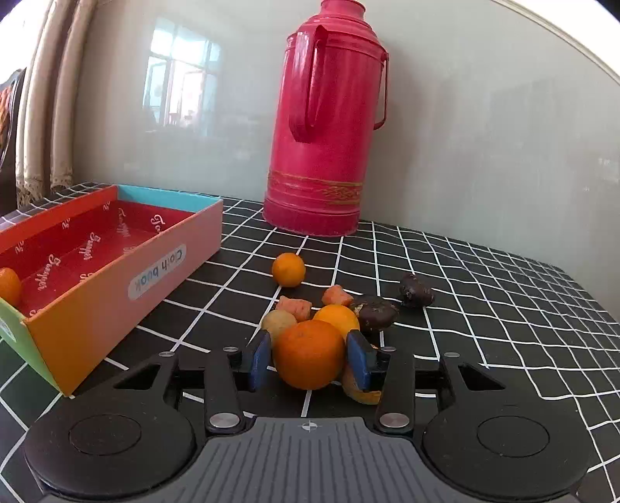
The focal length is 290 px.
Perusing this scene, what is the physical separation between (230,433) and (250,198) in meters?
0.516

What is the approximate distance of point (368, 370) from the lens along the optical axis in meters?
0.094

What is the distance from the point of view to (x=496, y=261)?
420 mm

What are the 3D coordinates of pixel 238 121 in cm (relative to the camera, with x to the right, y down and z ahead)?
(-13.0, -27.0, 48.1)

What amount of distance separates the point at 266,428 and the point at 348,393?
0.109m

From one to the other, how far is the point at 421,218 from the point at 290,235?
26.5 centimetres

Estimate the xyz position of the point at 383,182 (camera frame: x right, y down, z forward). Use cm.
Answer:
(13.3, -15.0, 48.9)

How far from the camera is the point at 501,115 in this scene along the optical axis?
0.397 meters

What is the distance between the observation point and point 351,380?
147 millimetres

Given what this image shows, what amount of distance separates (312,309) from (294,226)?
0.593 ft

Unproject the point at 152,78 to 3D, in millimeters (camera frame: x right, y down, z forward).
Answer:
(-336, -404, 458)

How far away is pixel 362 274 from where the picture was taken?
12.07 inches

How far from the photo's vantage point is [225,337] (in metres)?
0.190

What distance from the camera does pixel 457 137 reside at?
1.422ft

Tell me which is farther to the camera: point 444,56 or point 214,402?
point 444,56

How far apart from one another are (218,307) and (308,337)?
112 millimetres

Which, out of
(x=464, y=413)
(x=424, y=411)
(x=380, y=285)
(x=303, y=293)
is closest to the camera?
(x=464, y=413)

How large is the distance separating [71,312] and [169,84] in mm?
555

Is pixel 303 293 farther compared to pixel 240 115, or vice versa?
pixel 240 115

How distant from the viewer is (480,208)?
47.5cm

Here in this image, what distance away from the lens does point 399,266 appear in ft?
1.111

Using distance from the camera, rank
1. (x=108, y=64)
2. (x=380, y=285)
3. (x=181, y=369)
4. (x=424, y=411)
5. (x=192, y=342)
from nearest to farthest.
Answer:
(x=181, y=369) < (x=424, y=411) < (x=192, y=342) < (x=380, y=285) < (x=108, y=64)

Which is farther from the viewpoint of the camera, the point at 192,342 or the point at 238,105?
the point at 238,105
